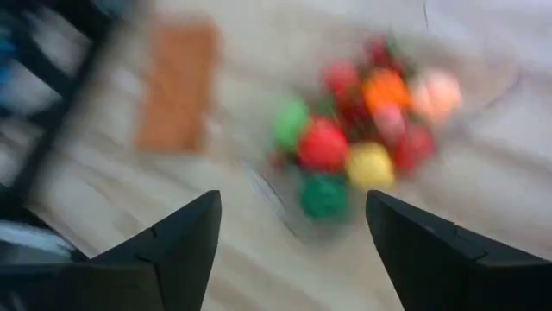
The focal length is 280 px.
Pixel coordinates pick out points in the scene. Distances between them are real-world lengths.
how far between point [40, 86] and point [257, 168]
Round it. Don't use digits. Seventeen inches
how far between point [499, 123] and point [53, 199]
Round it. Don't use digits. Twenty-six inches
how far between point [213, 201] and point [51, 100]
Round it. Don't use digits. Twenty-two inches
